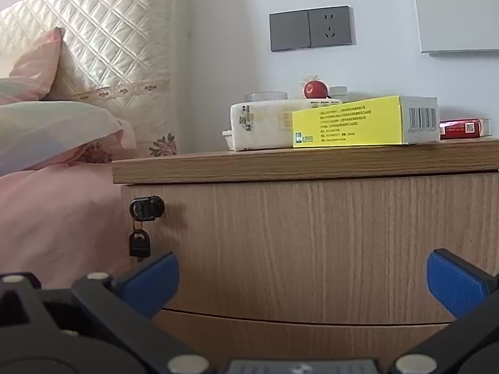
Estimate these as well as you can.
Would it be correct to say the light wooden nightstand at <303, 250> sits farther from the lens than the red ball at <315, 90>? No
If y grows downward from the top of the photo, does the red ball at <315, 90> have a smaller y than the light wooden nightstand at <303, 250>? Yes
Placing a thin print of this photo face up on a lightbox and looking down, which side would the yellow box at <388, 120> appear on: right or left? Right
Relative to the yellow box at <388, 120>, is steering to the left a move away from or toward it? Away from
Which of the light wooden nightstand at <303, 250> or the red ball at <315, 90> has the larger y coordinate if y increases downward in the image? The light wooden nightstand
